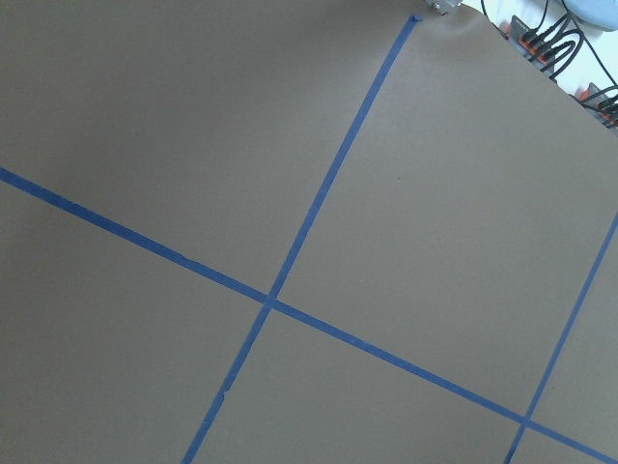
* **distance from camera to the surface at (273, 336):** 47.3 centimeters
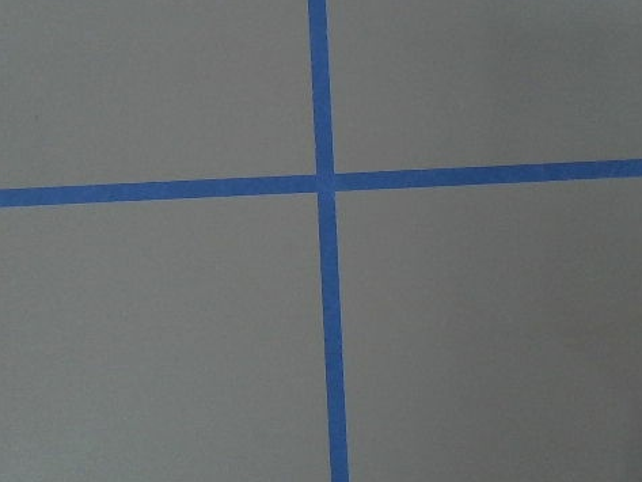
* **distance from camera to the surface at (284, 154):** 34.7 centimeters
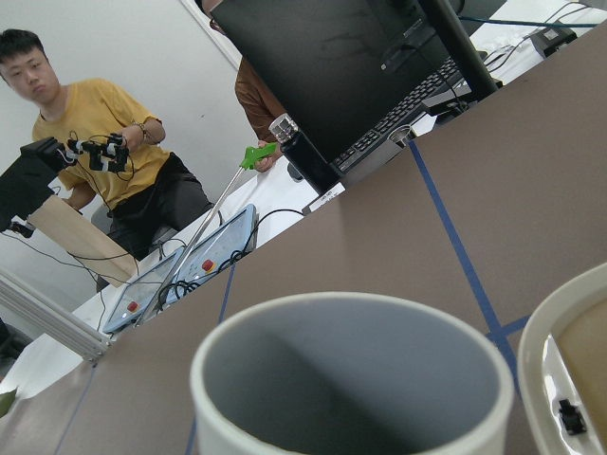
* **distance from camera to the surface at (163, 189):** 189.5 centimeters
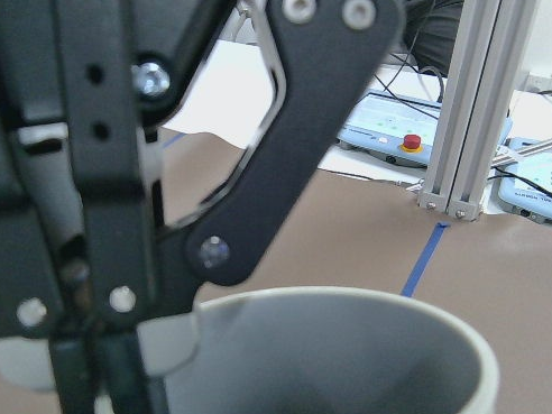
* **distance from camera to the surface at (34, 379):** 9.9 centimeters
